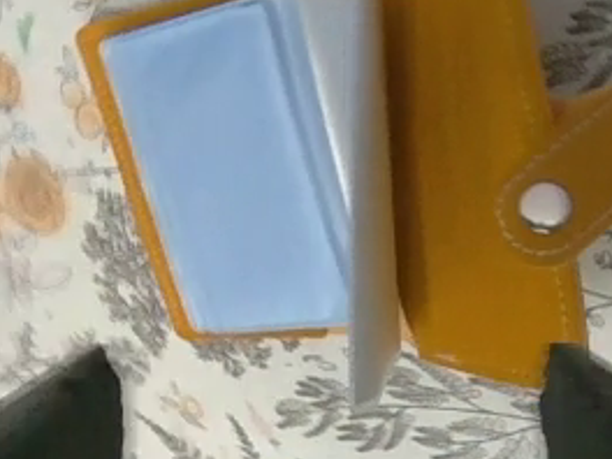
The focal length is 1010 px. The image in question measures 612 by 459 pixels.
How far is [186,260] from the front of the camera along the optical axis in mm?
307

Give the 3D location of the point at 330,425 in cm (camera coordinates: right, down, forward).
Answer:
(0.8, 6.1, 31.2)

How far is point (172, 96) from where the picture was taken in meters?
0.29

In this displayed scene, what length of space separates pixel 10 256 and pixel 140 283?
2.41 inches

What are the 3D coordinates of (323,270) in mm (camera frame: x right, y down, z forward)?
(5, 12, 282)

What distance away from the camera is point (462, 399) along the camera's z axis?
28.3 centimetres

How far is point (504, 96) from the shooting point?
21.2 centimetres

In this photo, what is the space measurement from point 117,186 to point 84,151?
0.02 metres

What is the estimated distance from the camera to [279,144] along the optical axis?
10.82 inches

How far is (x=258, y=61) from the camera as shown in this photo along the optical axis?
26.9 centimetres

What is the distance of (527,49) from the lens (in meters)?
0.21

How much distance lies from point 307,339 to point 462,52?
120 mm

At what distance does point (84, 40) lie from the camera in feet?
1.01

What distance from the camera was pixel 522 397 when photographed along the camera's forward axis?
0.895ft

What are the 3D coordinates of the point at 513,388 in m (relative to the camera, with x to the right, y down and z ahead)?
(0.057, 0.044, 0.273)
